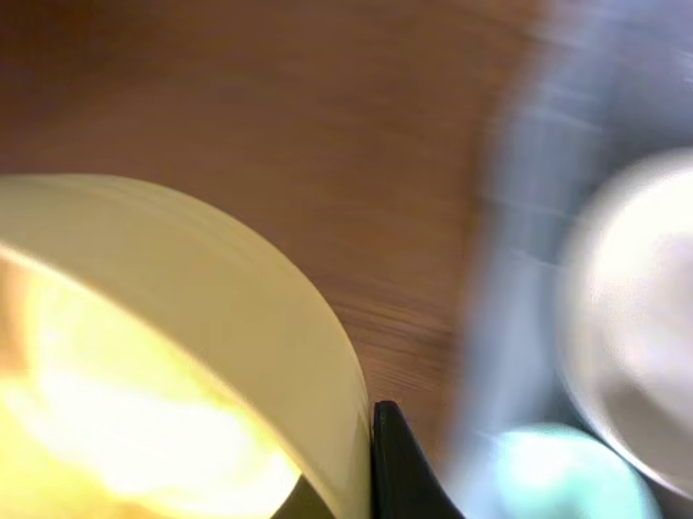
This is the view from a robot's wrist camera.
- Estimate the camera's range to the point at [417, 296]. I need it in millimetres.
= 329
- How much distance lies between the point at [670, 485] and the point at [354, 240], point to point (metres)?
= 0.284
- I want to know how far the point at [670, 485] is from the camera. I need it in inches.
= 12.4
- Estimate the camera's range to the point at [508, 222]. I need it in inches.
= 13.2
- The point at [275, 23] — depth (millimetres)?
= 343
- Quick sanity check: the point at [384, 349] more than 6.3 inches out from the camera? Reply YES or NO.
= YES
